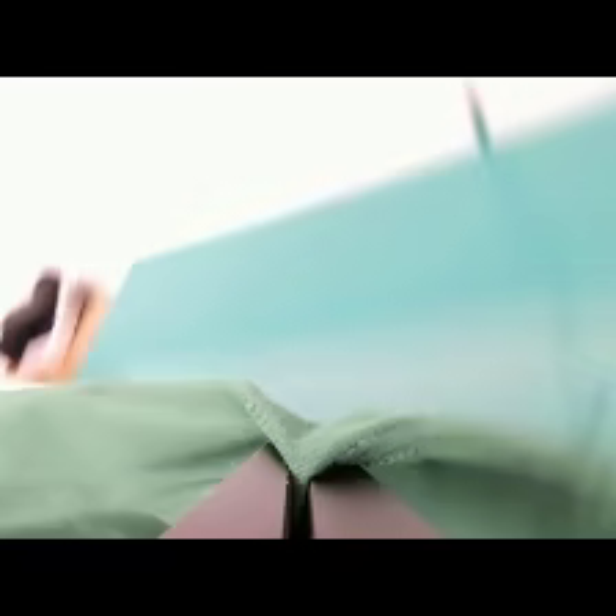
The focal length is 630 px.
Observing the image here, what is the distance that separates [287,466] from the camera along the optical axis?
0.166 metres

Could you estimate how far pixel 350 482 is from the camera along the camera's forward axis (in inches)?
6.01
